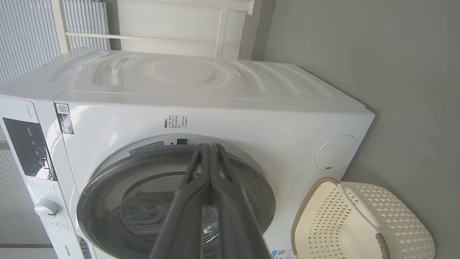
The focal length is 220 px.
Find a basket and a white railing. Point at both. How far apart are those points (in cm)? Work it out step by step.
Basket: at (360, 235), depth: about 56.5 cm
White railing: at (225, 5), depth: about 117.9 cm
Gap in the image plane: about 100.3 cm
Depth gap = 117.9 - 56.5 = 61.4 cm
Straight-line distance = sqrt(gap in the image plane^2 + depth gap^2) = sqrt(100.3^2 + 61.4^2) = 117.6 cm
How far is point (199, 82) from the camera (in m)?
0.58
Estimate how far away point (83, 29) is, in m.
1.29
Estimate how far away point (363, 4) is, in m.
0.56
